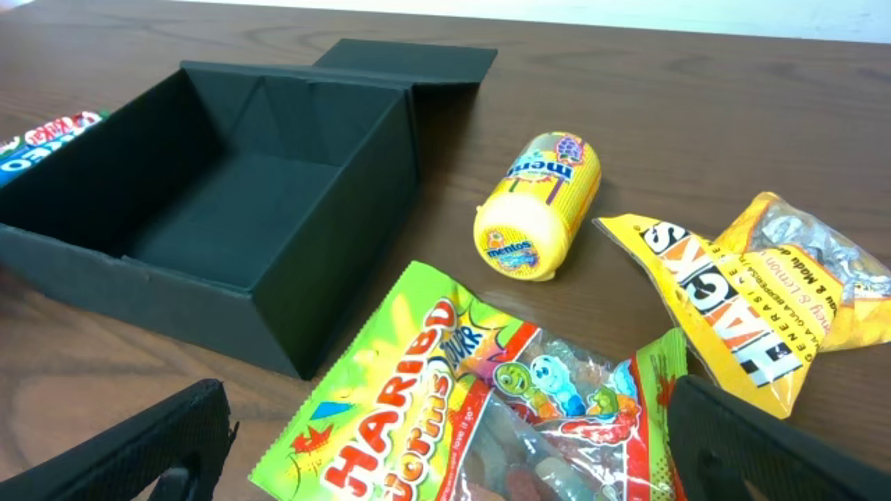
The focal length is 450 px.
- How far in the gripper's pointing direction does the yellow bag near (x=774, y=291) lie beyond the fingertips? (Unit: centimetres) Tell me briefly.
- Looks like 10.2 cm.
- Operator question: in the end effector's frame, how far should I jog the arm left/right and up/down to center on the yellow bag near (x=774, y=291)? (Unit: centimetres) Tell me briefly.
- You'd move 14.8 cm to the right and 2.9 cm down.
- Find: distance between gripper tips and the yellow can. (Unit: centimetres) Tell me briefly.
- It measures 17.2 cm.
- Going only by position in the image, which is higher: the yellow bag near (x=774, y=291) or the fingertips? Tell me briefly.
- The yellow bag near (x=774, y=291) is higher in the image.
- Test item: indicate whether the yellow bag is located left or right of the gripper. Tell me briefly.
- Confirmed: right.
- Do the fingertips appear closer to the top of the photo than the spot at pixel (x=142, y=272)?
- No.
